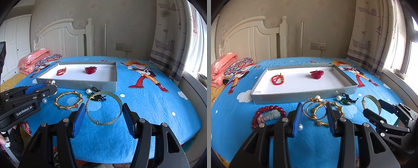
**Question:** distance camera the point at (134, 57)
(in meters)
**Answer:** 0.795 m

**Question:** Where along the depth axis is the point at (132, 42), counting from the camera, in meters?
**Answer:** 0.720 m

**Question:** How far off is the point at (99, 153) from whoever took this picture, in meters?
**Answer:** 0.084 m

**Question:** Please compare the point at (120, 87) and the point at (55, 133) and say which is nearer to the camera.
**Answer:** The point at (55, 133)

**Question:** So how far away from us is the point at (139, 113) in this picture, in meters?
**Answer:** 0.147 m

